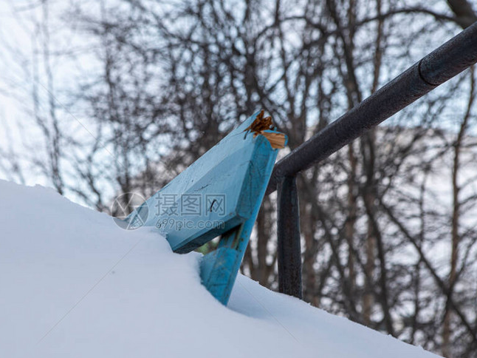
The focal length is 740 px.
width of the black metal pipe located at column 289, row 237?
Answer: approximately 0.04 meters
